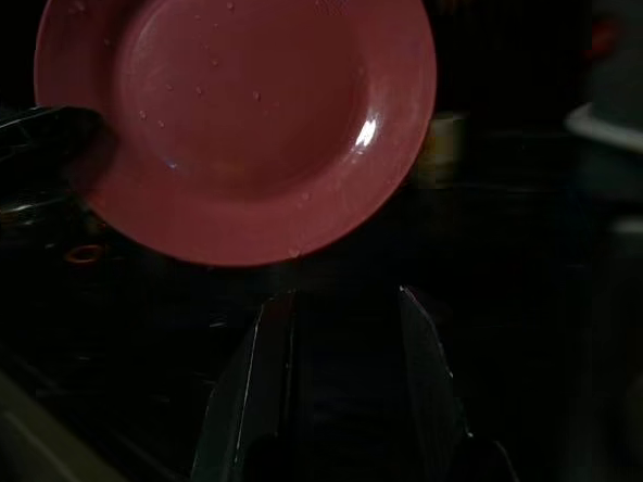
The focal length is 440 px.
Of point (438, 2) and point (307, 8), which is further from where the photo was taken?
point (438, 2)

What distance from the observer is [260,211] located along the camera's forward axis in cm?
26.8

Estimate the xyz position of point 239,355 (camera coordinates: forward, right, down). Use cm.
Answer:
(8.2, -1.5, 2.1)

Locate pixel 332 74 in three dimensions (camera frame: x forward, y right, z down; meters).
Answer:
(0.246, 0.006, -0.094)

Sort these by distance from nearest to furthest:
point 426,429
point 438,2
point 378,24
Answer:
1. point 426,429
2. point 378,24
3. point 438,2

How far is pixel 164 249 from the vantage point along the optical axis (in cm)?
25.4

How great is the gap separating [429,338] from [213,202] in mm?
211

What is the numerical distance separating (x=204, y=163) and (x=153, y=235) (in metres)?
0.053

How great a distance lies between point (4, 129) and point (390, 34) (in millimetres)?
211

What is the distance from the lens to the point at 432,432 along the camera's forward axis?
0.076 m

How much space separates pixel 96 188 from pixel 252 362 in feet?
0.750

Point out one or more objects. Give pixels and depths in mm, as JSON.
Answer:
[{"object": "plate", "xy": [239, 101], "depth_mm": 253}]

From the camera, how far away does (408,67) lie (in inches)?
9.09

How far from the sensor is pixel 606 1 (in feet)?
1.289

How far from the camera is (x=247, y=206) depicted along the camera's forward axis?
0.270m

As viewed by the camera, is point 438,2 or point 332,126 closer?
point 332,126

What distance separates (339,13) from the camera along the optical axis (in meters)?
0.240

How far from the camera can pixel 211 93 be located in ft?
0.839
